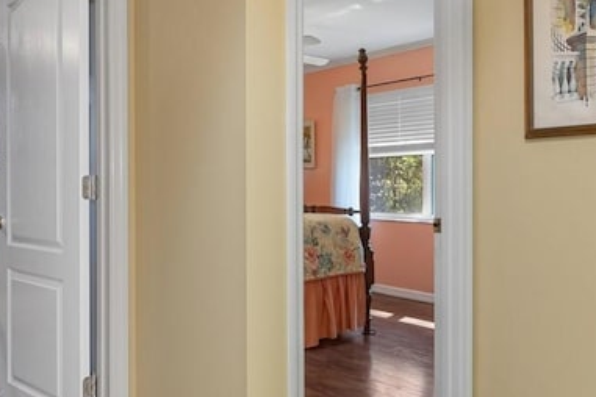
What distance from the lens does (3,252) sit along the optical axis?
8.07 feet

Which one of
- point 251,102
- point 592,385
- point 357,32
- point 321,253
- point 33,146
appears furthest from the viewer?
point 357,32

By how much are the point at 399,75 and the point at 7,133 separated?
4048mm

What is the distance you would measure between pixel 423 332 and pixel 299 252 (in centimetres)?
286

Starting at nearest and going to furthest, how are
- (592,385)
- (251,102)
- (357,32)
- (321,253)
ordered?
(251,102) → (592,385) → (321,253) → (357,32)

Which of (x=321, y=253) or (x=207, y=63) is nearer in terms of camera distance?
(x=207, y=63)

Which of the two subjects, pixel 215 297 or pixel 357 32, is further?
pixel 357 32

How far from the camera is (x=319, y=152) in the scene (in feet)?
21.4

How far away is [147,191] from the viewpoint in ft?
6.56

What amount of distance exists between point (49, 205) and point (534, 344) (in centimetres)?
182

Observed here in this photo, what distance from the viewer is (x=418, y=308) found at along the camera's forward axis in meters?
5.13

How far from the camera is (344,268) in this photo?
4.06 metres

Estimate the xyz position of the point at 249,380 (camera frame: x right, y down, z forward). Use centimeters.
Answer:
(-13, 49, 158)

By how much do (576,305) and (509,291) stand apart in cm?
24

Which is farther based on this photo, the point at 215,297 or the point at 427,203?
the point at 427,203

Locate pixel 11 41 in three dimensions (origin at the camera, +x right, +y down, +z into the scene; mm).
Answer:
(-1186, -651, 2392)

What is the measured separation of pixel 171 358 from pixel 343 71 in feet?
15.9

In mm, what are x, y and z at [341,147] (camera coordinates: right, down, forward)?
(457, -533, 6079)

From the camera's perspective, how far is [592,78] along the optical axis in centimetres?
186

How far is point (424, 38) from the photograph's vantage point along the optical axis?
17.4 feet

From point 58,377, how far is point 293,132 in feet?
4.29

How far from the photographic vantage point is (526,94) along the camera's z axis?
203 cm

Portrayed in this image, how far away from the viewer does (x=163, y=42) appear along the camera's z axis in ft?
6.28
